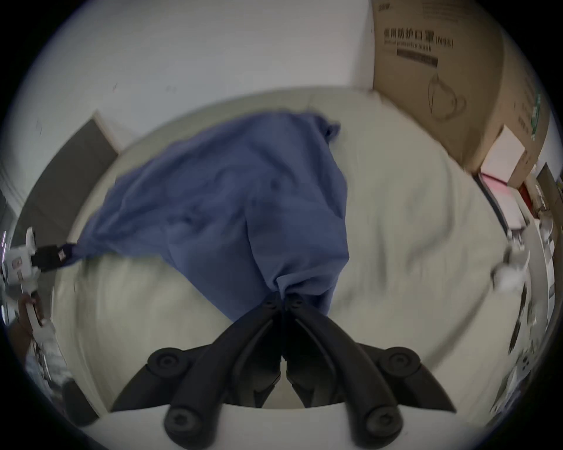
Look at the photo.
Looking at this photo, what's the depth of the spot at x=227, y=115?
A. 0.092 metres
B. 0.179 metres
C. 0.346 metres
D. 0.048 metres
C
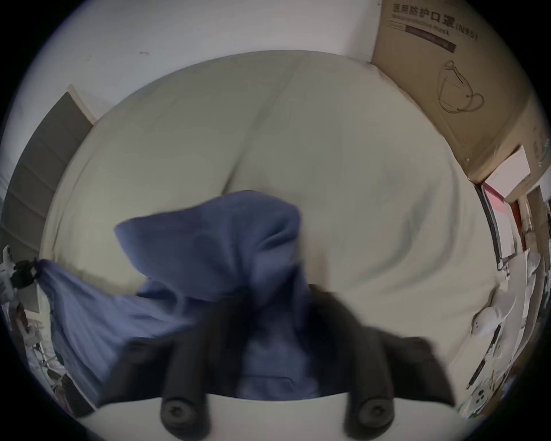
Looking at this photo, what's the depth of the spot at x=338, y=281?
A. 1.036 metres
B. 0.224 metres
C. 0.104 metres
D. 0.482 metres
C
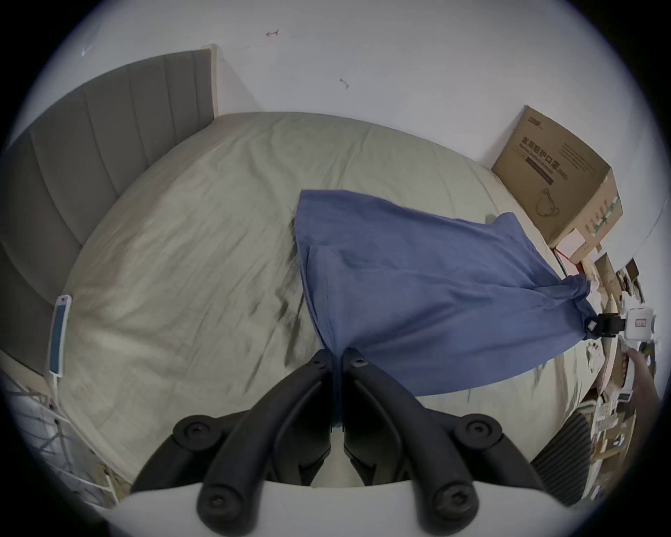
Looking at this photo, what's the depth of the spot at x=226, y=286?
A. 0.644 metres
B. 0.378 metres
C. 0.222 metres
C
